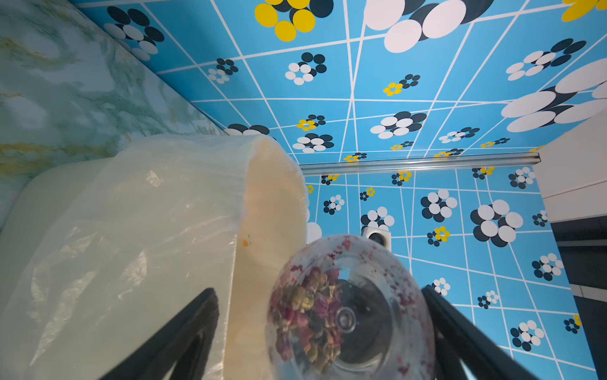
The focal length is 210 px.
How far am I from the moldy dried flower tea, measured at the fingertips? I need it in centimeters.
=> approximately 1.3 cm
